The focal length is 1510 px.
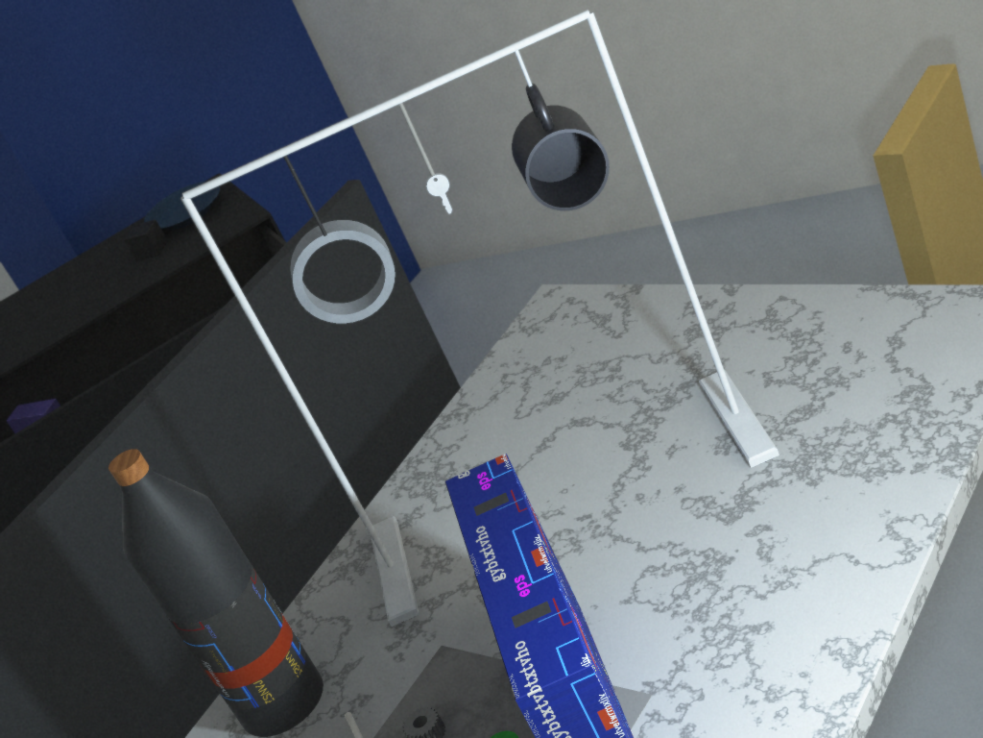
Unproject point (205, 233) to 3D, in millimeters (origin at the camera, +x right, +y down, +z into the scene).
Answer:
(-251, -119, 1331)

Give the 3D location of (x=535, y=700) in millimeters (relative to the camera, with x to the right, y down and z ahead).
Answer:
(31, 233, 1066)

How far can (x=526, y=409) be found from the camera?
1702 millimetres

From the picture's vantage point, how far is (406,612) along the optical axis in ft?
4.856

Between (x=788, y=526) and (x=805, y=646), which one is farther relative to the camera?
(x=788, y=526)

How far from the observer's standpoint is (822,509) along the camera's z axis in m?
1.391

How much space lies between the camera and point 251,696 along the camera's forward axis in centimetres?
139.6

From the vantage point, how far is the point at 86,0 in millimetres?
3140

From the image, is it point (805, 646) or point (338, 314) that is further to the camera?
point (338, 314)

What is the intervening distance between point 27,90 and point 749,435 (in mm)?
2039

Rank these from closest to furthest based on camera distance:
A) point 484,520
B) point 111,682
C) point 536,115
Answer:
point 484,520
point 536,115
point 111,682

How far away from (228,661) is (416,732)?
18.5 centimetres

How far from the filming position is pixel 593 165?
1.376m

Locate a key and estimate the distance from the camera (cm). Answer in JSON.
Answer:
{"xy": [440, 188], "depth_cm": 135.3}

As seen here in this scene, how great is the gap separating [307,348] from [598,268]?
184.9 centimetres

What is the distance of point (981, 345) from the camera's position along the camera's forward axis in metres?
1.494

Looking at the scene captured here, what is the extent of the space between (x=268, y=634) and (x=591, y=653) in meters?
0.353

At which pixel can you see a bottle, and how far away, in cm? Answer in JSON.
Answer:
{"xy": [215, 600], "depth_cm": 133.8}

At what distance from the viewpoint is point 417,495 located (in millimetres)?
1649
